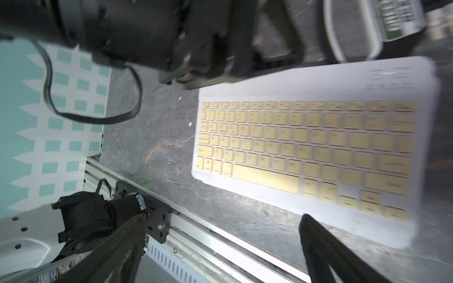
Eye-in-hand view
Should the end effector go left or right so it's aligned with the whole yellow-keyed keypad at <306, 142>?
right
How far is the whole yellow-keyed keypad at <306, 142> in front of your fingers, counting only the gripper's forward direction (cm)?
10.1
